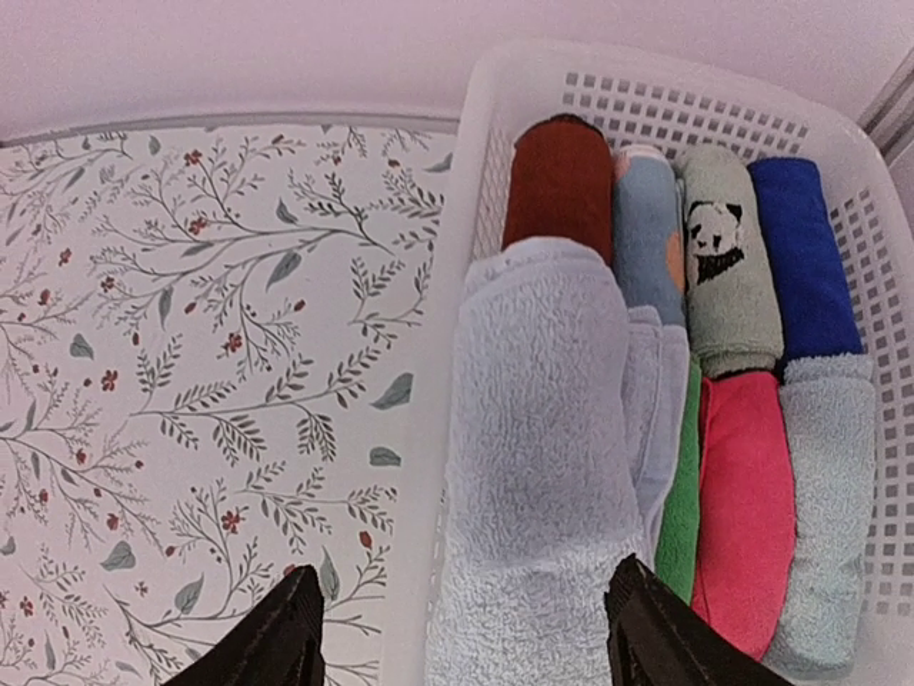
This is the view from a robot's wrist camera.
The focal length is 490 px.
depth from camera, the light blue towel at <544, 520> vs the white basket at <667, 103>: closer
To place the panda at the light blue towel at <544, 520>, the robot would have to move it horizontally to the left in the image.
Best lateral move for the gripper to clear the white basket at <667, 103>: left.
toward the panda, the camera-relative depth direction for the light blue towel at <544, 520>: farther
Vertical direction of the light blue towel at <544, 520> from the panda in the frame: down
